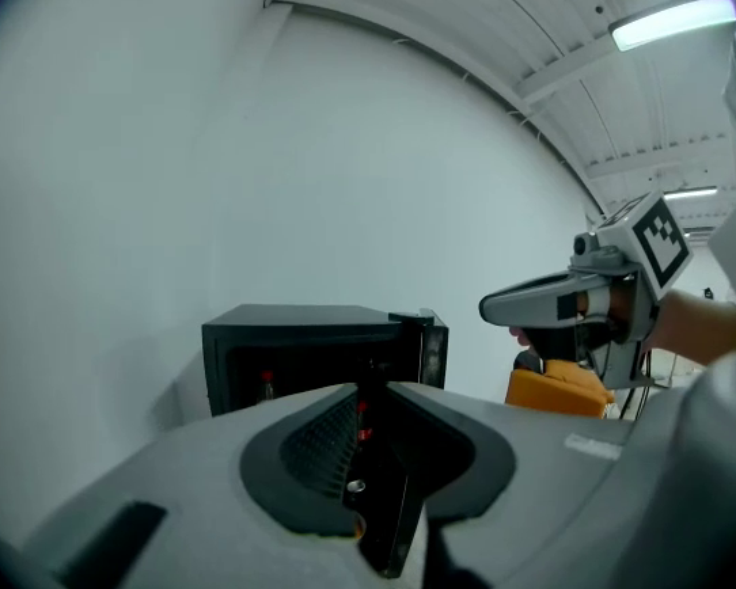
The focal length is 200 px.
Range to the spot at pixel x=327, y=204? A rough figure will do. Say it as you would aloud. Seventy centimetres
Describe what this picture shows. A wrist-style camera view looks past a grey and black gripper toward an open black box-shaped unit holding red-capped bottles, with a second hand-held device and something orange on the right.
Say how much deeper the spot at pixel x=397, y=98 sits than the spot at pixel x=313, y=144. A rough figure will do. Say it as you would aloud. Fourteen centimetres
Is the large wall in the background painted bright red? No, it's pale.
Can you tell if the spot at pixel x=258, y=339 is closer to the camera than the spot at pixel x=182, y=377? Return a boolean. True
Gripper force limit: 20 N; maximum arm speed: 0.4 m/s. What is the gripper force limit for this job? 20 N
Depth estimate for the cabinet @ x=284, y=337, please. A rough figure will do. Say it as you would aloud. Twenty-nine centimetres
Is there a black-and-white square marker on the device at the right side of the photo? Yes, a black-and-white square marker is on the device at the right.
